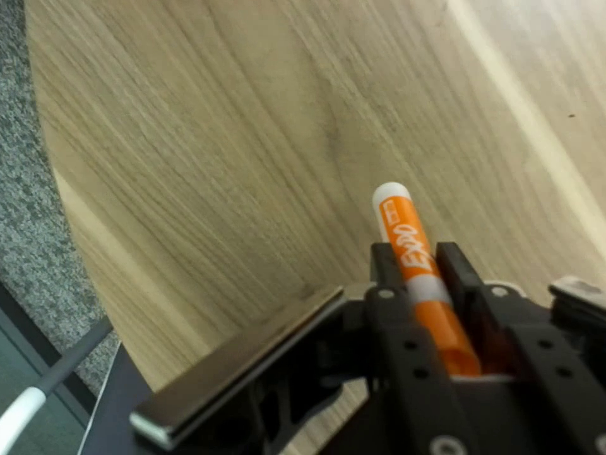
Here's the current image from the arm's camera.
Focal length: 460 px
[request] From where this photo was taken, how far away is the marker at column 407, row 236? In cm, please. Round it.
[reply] 17 centimetres
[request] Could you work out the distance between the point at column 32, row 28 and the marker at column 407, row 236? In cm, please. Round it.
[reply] 27 centimetres
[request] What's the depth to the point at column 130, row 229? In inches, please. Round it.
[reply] 13 inches
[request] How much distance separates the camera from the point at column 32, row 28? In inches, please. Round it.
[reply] 12 inches
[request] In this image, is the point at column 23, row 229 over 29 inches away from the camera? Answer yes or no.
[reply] Yes
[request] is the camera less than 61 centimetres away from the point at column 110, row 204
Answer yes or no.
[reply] Yes
